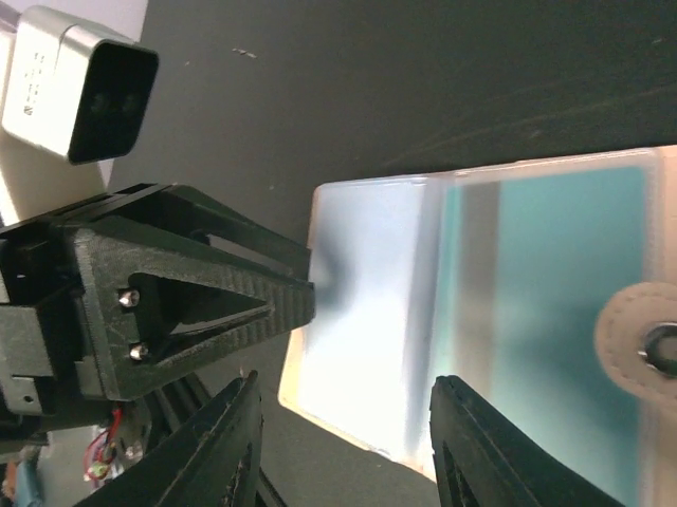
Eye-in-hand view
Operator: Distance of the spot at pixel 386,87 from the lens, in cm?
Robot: About 17.7 cm
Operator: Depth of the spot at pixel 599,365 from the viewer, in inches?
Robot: About 4.1 in
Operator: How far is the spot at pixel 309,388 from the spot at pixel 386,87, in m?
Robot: About 0.135 m
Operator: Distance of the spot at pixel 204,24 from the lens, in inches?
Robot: About 13.9 in
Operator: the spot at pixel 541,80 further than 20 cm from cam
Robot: No
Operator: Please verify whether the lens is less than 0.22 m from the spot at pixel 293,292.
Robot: Yes
